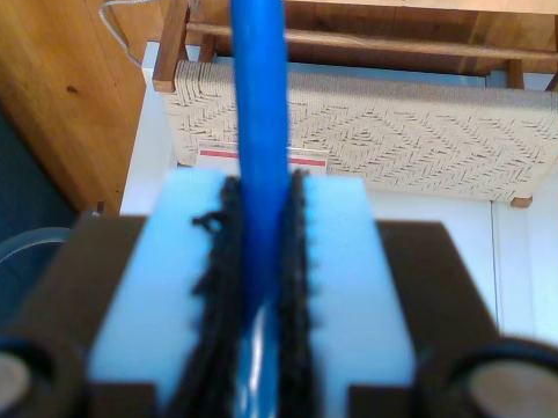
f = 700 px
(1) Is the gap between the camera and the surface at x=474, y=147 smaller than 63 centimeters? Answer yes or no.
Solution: no
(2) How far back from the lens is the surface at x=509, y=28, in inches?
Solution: 67.3 inches
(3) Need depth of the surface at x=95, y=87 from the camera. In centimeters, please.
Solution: 210.7 centimeters
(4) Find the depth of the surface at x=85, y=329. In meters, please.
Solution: 0.073 meters
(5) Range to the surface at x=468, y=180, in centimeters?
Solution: 161.8 centimeters
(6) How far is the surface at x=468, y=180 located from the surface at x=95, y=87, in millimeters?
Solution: 1136 millimeters
